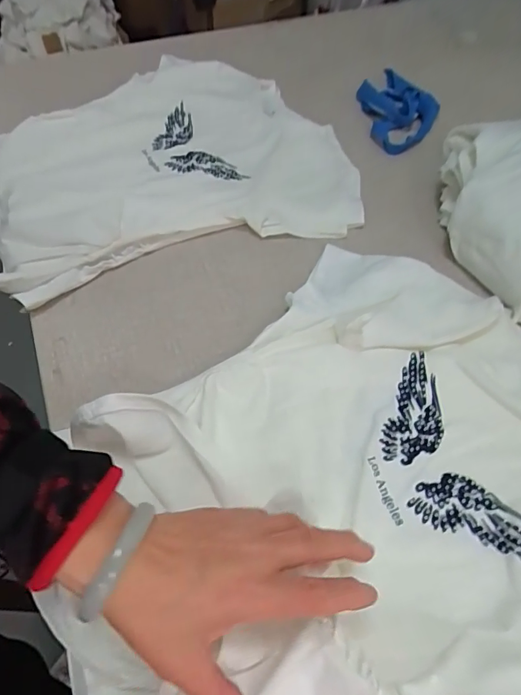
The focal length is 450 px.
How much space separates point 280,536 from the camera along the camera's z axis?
0.274m

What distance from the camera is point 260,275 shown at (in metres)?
0.508

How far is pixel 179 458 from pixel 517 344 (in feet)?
1.120

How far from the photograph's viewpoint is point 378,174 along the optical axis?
0.622m

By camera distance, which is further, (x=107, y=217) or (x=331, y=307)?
(x=107, y=217)

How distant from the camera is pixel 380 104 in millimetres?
712

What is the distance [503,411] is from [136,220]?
0.434 m

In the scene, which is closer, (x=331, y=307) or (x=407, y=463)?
(x=407, y=463)

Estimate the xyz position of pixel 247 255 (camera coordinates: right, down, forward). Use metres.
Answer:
(-0.015, -0.108, 0.529)

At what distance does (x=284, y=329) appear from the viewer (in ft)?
1.445

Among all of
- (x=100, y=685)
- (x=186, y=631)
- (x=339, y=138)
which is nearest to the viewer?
(x=186, y=631)

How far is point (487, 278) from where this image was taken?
483mm

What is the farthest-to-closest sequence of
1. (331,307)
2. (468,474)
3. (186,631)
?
1. (331,307)
2. (468,474)
3. (186,631)

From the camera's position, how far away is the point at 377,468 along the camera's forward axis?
0.380 metres

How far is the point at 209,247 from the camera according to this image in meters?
0.537

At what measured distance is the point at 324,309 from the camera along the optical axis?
466mm

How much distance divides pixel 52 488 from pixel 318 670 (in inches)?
7.25

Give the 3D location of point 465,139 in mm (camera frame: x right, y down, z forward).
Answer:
(239, -242, 525)

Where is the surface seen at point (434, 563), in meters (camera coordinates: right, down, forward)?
(0.133, 0.165, 0.345)

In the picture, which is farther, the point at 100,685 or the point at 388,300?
the point at 388,300

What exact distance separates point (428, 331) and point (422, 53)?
689mm

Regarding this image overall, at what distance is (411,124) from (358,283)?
14.14 inches

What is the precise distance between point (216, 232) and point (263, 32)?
2.027ft
